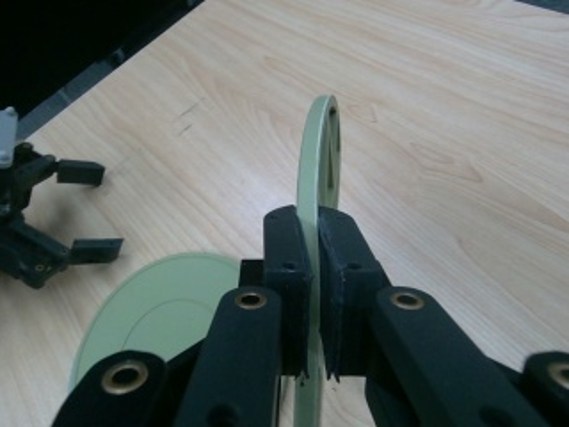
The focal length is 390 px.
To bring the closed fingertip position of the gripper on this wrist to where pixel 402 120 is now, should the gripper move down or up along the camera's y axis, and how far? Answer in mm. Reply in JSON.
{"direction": "up", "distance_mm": 85}

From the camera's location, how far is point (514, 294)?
244mm

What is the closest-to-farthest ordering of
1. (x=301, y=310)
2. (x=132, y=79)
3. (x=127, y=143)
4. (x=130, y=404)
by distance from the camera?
(x=130, y=404), (x=301, y=310), (x=127, y=143), (x=132, y=79)

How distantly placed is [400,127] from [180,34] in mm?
309

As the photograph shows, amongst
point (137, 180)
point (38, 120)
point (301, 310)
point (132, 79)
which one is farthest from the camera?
point (38, 120)

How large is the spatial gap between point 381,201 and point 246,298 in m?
0.238

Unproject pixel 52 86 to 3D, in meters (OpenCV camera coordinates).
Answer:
(-0.776, -0.426, 1.259)

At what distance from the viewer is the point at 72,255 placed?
0.951ft

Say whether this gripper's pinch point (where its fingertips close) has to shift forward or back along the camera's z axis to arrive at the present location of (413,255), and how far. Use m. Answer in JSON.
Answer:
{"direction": "forward", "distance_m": 0.158}

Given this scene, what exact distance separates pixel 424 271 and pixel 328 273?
0.644 ft

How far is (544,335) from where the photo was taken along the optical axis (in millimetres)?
230

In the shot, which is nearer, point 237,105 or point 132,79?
point 237,105

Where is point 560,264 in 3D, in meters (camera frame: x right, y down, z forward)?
(0.173, 0.032, 0.246)

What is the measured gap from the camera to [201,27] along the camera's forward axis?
18.51 inches

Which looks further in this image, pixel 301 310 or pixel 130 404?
pixel 301 310

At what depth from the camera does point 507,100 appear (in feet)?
1.035

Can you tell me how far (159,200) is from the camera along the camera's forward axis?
0.351 meters

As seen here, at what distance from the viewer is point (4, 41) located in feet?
3.599

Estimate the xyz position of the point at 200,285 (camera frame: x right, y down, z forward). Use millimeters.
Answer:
(-63, 54, 286)

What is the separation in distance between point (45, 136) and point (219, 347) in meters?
0.481

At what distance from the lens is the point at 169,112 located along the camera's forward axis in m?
0.407

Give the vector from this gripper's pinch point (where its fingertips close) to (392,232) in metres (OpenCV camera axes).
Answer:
(0.073, 0.007, 0.170)

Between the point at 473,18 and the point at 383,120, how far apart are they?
5.69 inches

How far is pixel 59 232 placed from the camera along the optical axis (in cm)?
36.2

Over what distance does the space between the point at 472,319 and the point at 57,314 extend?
0.315 m

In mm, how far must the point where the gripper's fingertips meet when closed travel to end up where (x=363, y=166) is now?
217

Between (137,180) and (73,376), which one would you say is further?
(137,180)
